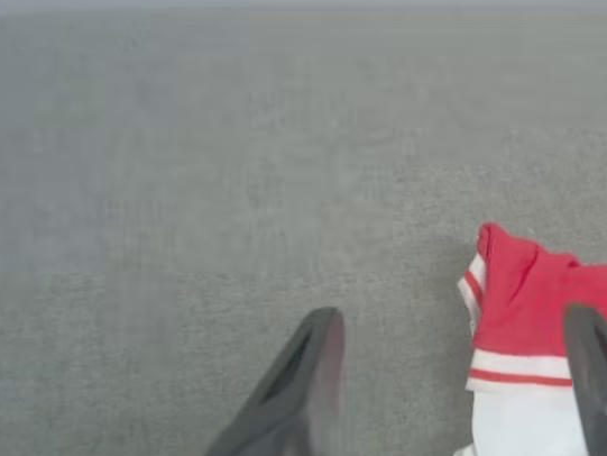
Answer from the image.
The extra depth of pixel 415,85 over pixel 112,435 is 8.0 cm.
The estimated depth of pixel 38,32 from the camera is 36.8 cm.
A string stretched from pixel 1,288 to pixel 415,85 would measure 22.8 cm.
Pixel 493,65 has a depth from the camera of 33.2 cm.
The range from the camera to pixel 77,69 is 35.0 cm.
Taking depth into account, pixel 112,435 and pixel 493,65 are 27.9 cm apart.
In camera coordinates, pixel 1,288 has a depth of 28.5 cm.
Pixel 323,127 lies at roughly 31.4 cm from the camera.
